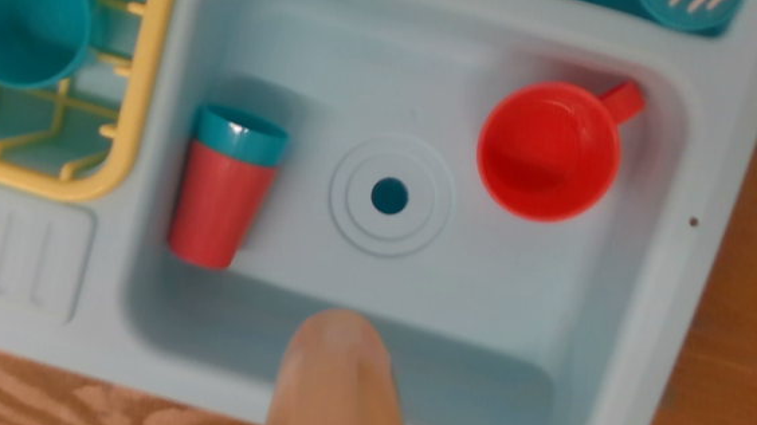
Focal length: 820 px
Prompt: How wide does the round drain at x=391, y=191 measure (millimetres)?
Response: 58 mm.

Prompt: How far is the teal cup from where the picture was taken (millimetres)?
Response: 380 mm.

Prompt: So how far away from us is the red mug at x=549, y=141 in this picture (millimetres)?
Response: 380 mm.

Prompt: Find the distance between the round drain at x=391, y=191 and the camera. I need it in millimetres.
Response: 395 mm.

